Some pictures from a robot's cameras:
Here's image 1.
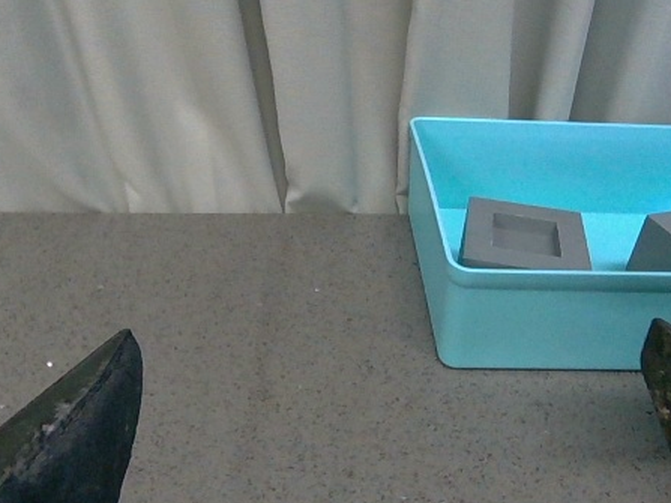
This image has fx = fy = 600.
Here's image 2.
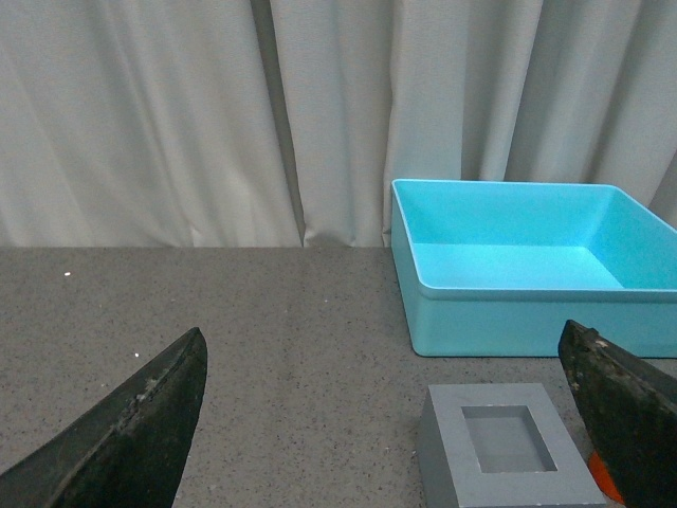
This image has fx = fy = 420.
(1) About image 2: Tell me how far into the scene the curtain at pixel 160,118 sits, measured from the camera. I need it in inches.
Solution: 20.2
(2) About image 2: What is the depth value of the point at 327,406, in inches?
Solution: 15.6
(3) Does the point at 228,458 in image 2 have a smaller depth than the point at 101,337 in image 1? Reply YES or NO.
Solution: YES.
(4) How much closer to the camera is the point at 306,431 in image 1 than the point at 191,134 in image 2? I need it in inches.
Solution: 4.9
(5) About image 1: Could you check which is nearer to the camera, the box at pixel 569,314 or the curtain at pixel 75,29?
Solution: box
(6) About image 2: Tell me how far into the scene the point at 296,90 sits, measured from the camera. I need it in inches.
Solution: 19.0
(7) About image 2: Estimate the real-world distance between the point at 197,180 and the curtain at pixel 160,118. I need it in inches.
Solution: 3.5
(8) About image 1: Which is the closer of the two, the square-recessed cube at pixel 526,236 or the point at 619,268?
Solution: square-recessed cube at pixel 526,236
